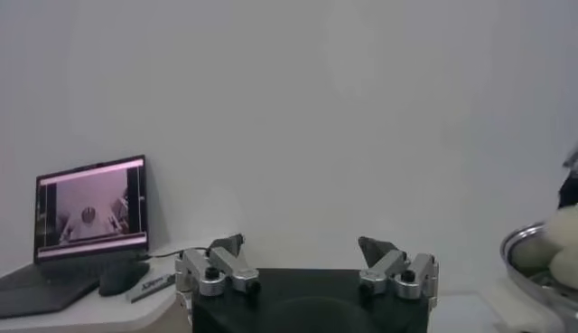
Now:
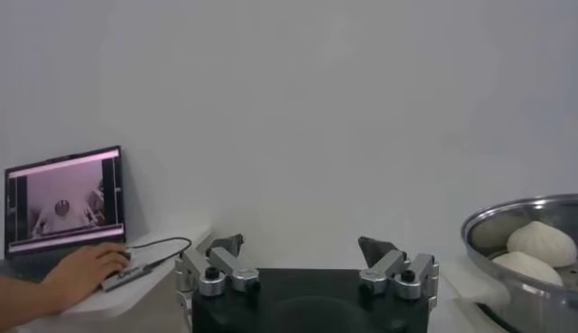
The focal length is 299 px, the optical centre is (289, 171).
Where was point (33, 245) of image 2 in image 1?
[61, 251]
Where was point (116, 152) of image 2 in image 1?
[141, 161]
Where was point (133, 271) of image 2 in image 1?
[157, 282]
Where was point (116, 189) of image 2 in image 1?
[140, 198]
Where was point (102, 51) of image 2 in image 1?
[130, 63]
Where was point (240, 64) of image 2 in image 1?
[264, 75]
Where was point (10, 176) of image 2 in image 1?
[41, 183]
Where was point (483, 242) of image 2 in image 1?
[524, 262]
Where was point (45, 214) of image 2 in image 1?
[72, 221]
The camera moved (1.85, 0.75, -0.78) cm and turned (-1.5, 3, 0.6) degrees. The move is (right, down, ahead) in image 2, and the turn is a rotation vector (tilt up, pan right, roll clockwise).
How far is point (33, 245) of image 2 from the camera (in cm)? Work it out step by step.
In image 1: (61, 251)
Lens distortion: small
Without the rotation = (61, 251) rotated by (1.5, -3, -0.6) degrees = (38, 248)
Disparity in x = 38 - 33 = 5 px, too small to triangulate
Estimated depth: about 79.8 cm
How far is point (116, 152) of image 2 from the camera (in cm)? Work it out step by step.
In image 1: (141, 161)
Lens distortion: small
Without the rotation = (141, 161) rotated by (1.5, -3, -0.6) degrees = (121, 154)
Disparity in x = 121 - 116 = 5 px, too small to triangulate
Estimated depth: about 79.6 cm
